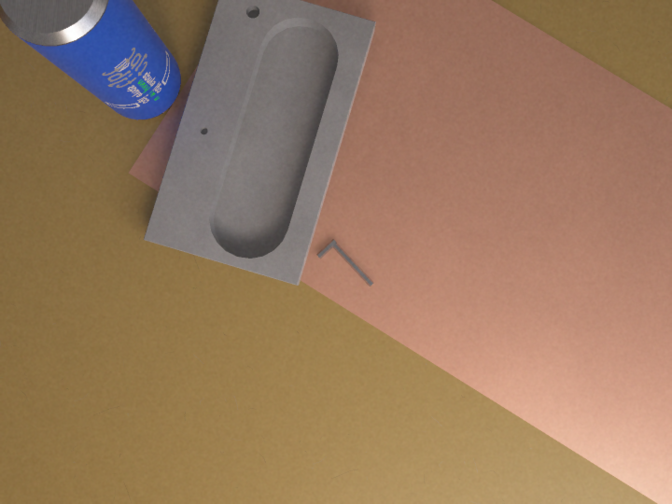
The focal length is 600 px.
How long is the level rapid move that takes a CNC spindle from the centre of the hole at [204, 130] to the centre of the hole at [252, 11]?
84 mm
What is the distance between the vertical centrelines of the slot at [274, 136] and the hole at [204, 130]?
45 mm
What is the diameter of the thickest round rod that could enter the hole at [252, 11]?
9 mm
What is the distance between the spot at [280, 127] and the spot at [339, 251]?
91 mm
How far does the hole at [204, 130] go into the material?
3 mm
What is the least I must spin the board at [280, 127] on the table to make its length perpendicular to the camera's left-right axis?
18°
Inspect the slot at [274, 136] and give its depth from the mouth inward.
13 mm
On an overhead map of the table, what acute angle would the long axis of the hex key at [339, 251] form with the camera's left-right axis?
47°
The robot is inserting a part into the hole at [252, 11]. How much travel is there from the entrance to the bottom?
7 mm
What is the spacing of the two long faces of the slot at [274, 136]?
51 mm
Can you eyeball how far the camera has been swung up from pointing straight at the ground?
3°
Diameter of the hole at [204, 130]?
5 mm
